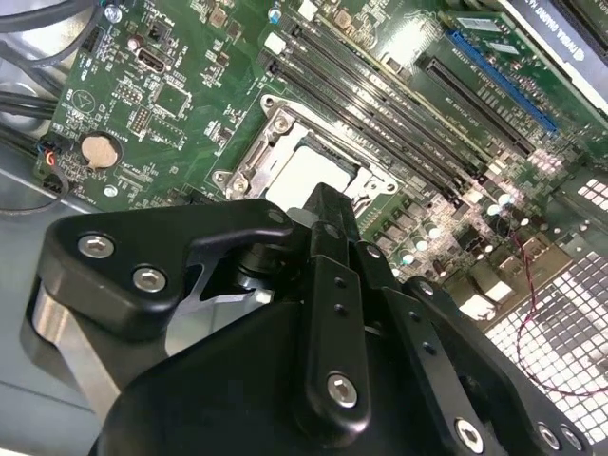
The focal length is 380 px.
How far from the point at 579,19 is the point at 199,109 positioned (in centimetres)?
21.0

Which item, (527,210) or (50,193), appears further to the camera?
(527,210)

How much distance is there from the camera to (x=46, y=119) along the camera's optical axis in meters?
0.224

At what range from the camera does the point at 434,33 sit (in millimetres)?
201

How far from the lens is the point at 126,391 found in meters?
0.056

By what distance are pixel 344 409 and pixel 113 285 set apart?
4.5cm

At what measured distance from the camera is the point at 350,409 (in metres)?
0.061

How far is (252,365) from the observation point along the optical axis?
0.068 meters

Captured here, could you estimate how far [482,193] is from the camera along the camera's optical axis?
24.9 cm

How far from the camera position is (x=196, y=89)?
0.689ft

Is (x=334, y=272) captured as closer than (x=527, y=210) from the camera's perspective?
Yes

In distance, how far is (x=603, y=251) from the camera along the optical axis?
0.748 ft

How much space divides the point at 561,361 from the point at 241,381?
35.8 cm

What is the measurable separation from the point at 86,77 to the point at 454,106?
20.9 cm

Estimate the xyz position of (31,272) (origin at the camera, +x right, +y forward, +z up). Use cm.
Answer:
(-13.5, 18.5, -2.3)

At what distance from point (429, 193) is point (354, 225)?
0.131m

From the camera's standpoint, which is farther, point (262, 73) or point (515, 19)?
point (262, 73)

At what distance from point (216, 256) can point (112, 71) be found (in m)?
0.163

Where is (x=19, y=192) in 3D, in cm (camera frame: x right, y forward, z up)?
(-16.6, 21.8, 2.0)

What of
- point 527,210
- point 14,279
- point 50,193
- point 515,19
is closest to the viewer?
point 515,19

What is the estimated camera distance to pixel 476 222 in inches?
10.44

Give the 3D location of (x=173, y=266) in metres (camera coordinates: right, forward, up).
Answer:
(-0.026, 0.077, -0.008)

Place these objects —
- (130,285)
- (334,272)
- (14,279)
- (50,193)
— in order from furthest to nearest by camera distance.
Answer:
(50,193) > (14,279) > (334,272) > (130,285)
